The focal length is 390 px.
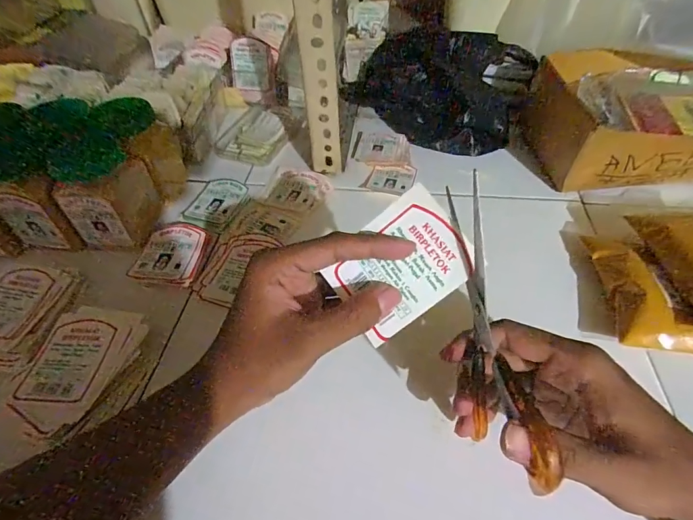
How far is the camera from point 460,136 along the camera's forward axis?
0.510 meters

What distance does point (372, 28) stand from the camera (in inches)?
23.95

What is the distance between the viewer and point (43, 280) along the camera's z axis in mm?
366

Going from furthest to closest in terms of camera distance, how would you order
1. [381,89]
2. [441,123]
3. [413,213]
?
[381,89] > [441,123] > [413,213]

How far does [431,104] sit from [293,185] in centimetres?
22.1

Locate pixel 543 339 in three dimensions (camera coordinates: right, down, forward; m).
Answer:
(0.115, 0.046, 0.228)

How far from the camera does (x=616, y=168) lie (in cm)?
41.3

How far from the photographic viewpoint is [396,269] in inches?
9.15

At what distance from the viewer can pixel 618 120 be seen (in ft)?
1.405

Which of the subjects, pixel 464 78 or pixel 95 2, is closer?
pixel 464 78

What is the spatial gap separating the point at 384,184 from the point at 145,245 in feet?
0.902

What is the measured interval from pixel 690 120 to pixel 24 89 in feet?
2.608

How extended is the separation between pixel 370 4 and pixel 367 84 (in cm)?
16.8

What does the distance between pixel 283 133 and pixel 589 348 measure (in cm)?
44.0

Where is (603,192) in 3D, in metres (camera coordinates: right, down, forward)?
(0.300, -0.079, 0.457)

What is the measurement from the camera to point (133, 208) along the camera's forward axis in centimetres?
39.5

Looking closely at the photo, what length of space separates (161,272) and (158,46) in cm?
44.4

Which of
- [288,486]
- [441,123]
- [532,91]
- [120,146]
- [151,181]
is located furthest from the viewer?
[441,123]

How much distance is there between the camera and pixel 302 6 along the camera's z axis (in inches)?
13.88

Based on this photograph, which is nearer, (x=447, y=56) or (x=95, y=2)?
(x=447, y=56)

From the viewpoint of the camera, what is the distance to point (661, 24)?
17.70 inches

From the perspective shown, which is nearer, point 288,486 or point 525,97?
point 288,486

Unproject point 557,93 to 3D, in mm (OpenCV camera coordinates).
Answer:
(239, -190, 445)
